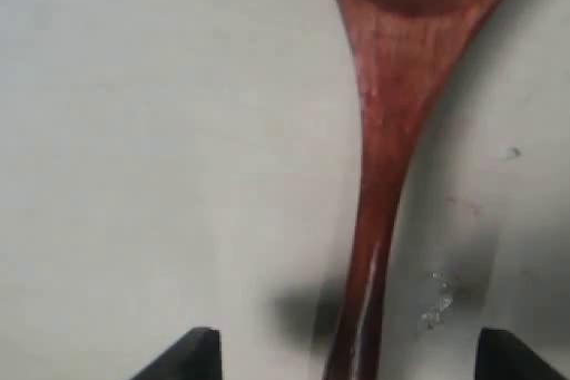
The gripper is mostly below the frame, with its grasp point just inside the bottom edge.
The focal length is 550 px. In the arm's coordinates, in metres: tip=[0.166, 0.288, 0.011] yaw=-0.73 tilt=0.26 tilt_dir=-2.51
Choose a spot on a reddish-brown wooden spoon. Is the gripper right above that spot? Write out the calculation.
Reddish-brown wooden spoon: at (411, 26)
Where the gripper would land: (352, 348)
Offset right in the image: about 0.006 m
Offset up in the image: about 0.071 m
Image right, in the arm's axes = (cos(yaw), sin(yaw)) = (cos(-0.73), sin(-0.73)) = (0.745, -0.667)
Image up, in the arm's axes = (-sin(yaw), cos(yaw)) = (0.667, 0.745)
Move = offset right * image right + offset up * image up = 0.006 * (0.745, -0.667) + 0.071 * (0.667, 0.745) = (0.052, 0.049) m
Target = tip + move = (0.166, 0.288) + (0.052, 0.049) = (0.218, 0.337) m
Length of the move = sqrt(0.052^2 + 0.049^2) = 0.071 m
Lined up (within 0.02 m)? 0.071 >= 0.02, so no
